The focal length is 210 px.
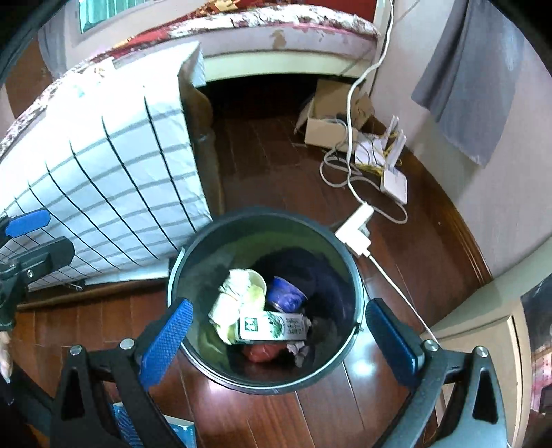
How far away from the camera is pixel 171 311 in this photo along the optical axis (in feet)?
0.287

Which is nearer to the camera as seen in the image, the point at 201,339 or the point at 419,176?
the point at 201,339

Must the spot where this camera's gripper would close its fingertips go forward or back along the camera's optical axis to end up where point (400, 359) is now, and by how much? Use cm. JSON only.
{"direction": "back", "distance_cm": 6.4}

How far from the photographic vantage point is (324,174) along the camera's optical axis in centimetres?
67.8

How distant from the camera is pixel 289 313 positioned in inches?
15.64

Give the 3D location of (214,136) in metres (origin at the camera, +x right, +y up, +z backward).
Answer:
(-0.225, 0.353, -0.656)

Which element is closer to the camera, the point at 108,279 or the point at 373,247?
the point at 108,279

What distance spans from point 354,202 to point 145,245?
57.1 centimetres

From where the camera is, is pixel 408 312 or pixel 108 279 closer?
pixel 108 279

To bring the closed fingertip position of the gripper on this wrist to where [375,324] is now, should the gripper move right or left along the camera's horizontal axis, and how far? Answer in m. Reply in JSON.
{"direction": "right", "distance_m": 0.047}

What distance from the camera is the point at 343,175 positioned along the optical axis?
67.9cm

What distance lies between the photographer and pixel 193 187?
0.750ft

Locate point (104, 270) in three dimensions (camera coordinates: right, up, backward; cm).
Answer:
(-33.6, -6.3, -30.3)

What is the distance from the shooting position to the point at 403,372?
0.060m

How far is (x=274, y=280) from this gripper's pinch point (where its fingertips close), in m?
0.302

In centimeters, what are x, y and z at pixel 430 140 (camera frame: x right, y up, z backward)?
(56.0, 35.9, -56.8)

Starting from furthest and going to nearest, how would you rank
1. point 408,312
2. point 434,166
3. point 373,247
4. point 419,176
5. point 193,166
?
point 419,176 → point 434,166 → point 373,247 → point 408,312 → point 193,166

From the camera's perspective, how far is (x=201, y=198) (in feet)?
0.813

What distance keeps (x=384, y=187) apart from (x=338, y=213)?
0.618 feet

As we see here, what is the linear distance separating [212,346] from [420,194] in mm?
816

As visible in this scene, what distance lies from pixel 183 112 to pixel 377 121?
960mm

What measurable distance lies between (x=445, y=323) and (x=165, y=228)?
23.80 inches

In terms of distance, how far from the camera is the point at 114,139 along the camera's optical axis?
5.38 inches

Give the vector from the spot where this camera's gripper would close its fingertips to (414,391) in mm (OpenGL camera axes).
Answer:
(43, -13, 86)

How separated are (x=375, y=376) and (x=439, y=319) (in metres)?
0.254

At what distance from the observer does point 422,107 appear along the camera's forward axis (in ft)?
1.762

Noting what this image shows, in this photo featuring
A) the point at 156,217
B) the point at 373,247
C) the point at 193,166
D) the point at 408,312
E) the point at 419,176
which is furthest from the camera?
the point at 419,176
